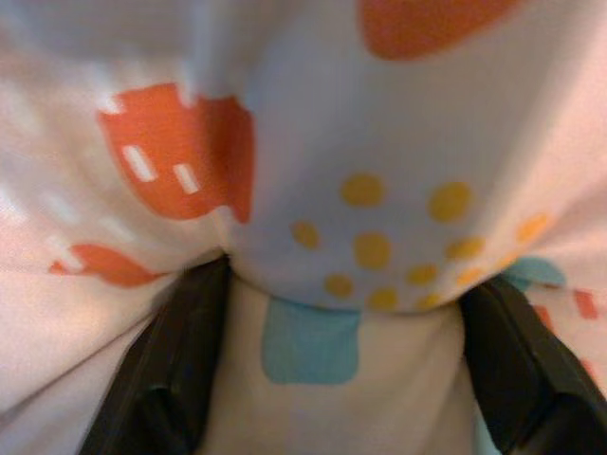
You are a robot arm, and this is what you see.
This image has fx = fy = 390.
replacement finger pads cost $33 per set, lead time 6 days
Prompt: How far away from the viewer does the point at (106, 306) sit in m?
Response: 0.086

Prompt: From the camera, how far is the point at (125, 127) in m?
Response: 0.067

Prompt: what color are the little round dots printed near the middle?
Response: The round dots are yellow.

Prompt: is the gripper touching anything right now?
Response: Yes, its two dark fingers are pressed into a light fabric with a colorful print.

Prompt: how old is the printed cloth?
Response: Can't tell from the photo.

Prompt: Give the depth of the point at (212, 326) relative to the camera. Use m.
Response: 0.086

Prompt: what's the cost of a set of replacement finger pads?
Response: A set of replacement finger pads costs $33.

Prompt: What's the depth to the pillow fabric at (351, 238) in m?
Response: 0.074

